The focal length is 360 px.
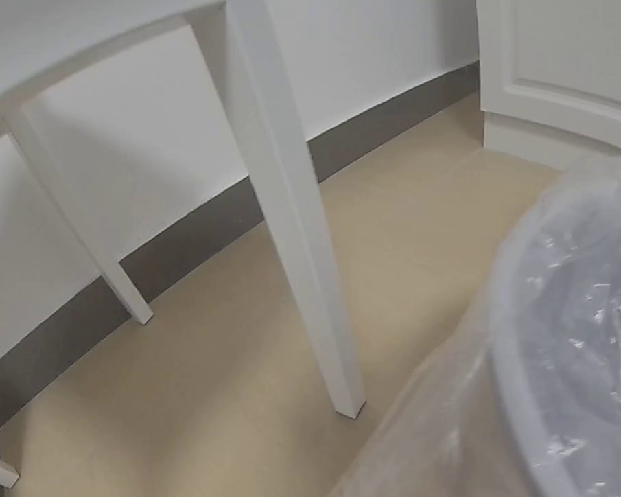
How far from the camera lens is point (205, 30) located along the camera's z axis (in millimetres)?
145

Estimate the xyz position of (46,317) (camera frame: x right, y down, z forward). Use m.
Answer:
(-0.402, 0.086, 0.451)

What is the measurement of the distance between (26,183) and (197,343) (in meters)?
0.324

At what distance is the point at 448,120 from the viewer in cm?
89.6

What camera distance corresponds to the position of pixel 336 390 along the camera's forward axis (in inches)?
12.22

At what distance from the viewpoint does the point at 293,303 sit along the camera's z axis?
492 mm

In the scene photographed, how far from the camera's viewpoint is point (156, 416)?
38.2cm

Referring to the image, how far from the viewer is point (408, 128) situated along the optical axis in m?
0.886

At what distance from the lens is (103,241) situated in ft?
1.622

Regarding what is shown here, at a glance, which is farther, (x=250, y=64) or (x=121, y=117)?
(x=121, y=117)

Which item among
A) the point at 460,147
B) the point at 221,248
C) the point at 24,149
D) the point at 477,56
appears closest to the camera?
the point at 24,149

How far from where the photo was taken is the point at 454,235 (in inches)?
21.09

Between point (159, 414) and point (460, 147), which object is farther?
point (460, 147)

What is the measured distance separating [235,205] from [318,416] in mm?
412

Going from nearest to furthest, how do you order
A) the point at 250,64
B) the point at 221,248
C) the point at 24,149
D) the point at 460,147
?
1. the point at 250,64
2. the point at 24,149
3. the point at 221,248
4. the point at 460,147

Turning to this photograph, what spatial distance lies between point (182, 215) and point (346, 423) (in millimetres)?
419

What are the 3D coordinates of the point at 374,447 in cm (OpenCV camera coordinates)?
(6.5, 18.7, 30.3)

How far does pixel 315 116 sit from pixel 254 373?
507 millimetres

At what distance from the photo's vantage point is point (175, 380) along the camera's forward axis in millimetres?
423

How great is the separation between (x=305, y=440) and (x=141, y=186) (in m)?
0.431

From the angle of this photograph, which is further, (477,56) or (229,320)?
(477,56)

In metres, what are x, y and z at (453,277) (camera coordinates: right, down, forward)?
(0.193, 0.034, 0.467)

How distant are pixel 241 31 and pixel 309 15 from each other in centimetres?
57.4
